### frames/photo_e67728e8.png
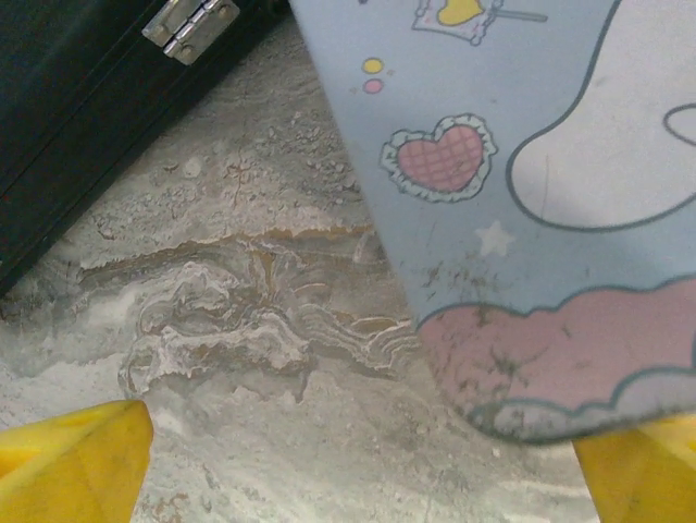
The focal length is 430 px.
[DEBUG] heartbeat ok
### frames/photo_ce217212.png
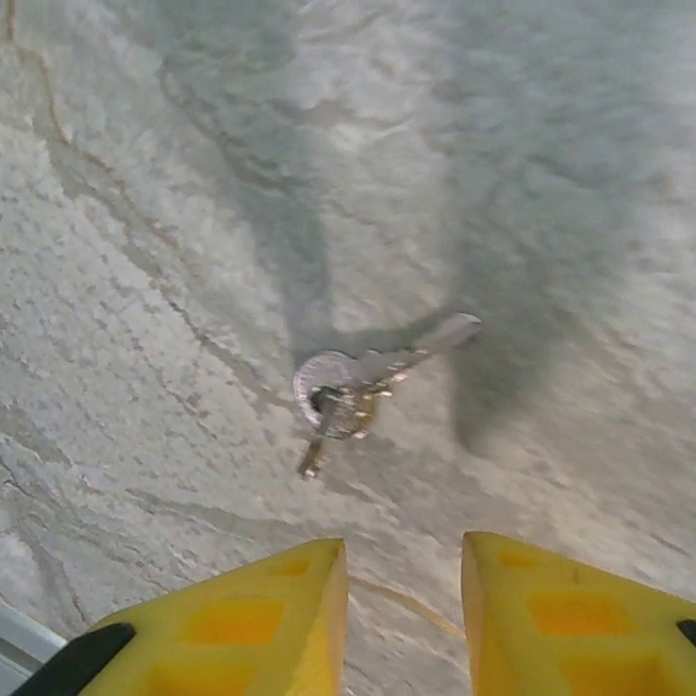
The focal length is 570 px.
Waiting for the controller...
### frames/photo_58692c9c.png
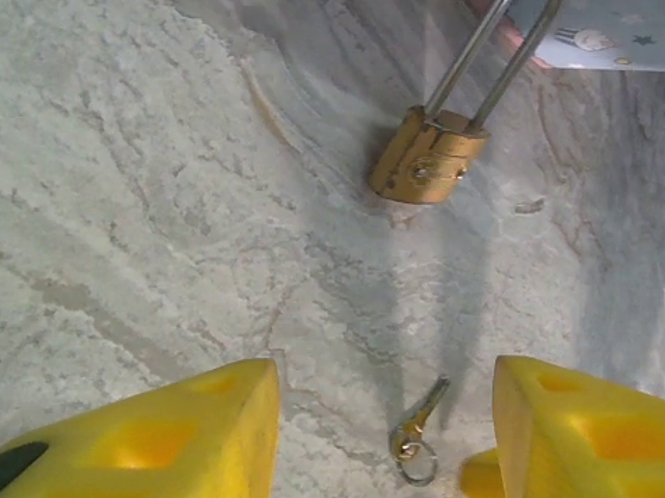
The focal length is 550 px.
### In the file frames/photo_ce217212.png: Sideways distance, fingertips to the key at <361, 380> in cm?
0.7cm to the left

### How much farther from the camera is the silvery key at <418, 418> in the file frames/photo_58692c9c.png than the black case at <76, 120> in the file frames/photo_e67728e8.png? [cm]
2.8cm

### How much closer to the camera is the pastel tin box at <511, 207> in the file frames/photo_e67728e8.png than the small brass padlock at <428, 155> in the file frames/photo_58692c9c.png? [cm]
7.9cm

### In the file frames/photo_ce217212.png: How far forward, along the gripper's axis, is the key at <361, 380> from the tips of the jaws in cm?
About 1.6cm

